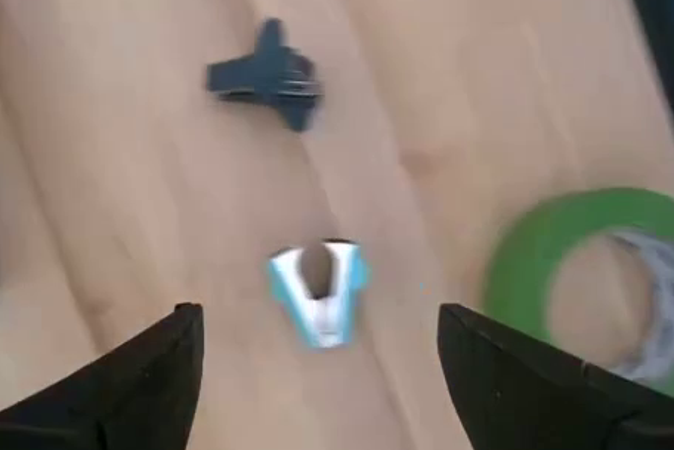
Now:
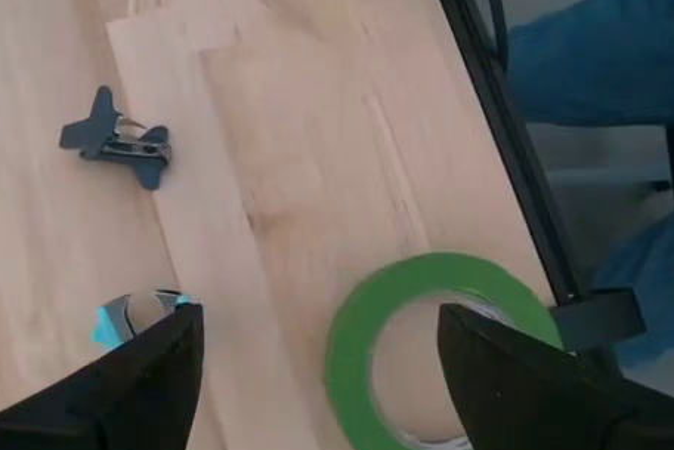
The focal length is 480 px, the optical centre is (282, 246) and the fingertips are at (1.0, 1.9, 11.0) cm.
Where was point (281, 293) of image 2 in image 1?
[441, 236]
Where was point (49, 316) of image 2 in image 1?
[206, 271]
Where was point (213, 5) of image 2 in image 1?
out of view
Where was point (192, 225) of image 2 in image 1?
[346, 168]
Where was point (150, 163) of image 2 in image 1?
[296, 102]
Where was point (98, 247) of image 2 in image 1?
[250, 197]
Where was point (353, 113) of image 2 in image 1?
[506, 36]
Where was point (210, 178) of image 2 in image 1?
[360, 116]
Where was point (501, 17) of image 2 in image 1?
out of view
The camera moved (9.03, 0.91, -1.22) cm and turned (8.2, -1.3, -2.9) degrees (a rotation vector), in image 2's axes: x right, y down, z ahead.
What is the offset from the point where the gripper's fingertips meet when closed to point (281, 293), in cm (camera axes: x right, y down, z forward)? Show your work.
Match in image 1: (441, 236)
Lens distortion: small
With the camera's turn undone = (441, 236) rotated by (-8.2, 1.3, 2.9) degrees = (453, 314)
Shift in x = 453 − 281 = 172 px
Pixels from centre = 453 − 282 = 171 px
Depth = (focal length × move right − pixels from centre × move ahead) ÷ shift = (480 × 9.03 − 171 × (-1.22)) ÷ 172 = (4334.4 − (-208.62)) ÷ 172 = 4543.02 ÷ 172 = 26.4 cm
Right of the camera = (x − centre x) × depth ÷ focal length = (281 − 282) × 26.4 ÷ 480 = -0.1 cm
Down from the camera = (y − centre y) × depth ÷ focal length = (293 − 246) × 26.4 ÷ 480 = 2.6 cm
From the fingertips = (right, down, depth) − fingertips = (-0.1, 2.6, 26.4) − (1.0, 1.9, 11.0) = (-1.1, 0.7, 15.4) cm
Is that point where the fingertips would close? no
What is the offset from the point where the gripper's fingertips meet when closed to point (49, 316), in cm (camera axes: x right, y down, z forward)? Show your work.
Match in image 1: (206, 271)
Lens distortion: small
With the camera's turn undone = (206, 271) rotated by (-8.2, 1.3, 2.9) degrees = (213, 337)
Shift in x = 213 − 49 = 164 px
Pixels from centre = 213 − 282 = -69 px
Depth = (focal length × move right − pixels from centre × move ahead) ÷ shift = (480 × 9.03 − (-69) × (-1.22)) ÷ 164 = (4334.4 − 84.18) ÷ 164 = 4250.22 ÷ 164 = 25.9 cm
Right of the camera = (x − centre x) × depth ÷ focal length = (49 − 282) × 25.9 ÷ 480 = -12.6 cm
Down from the camera = (y − centre y) × depth ÷ focal length = (316 − 246) × 25.9 ÷ 480 = 3.8 cm
From the fingertips = (right, down, depth) − fingertips = (-12.6, 3.8, 25.9) − (1.0, 1.9, 11.0) = (-13.6, 1.9, 14.9) cm
Is that point where the fingertips would close? no
